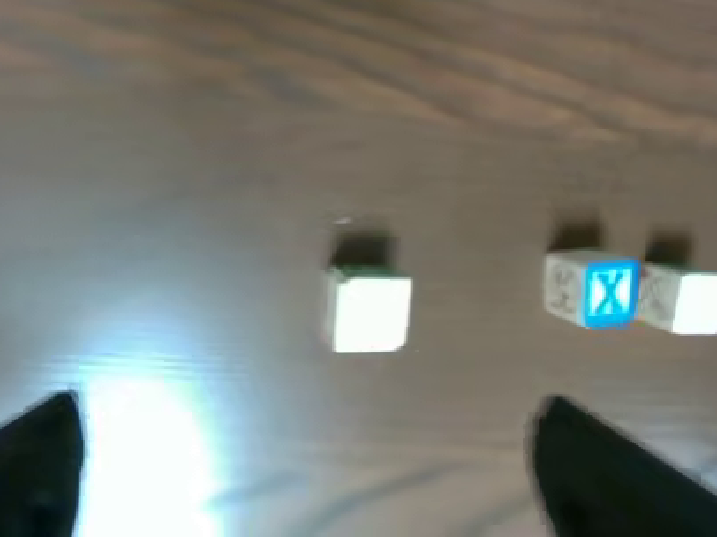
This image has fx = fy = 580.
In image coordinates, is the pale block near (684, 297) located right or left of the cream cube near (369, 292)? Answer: Right.
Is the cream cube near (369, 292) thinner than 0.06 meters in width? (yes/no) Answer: Yes.
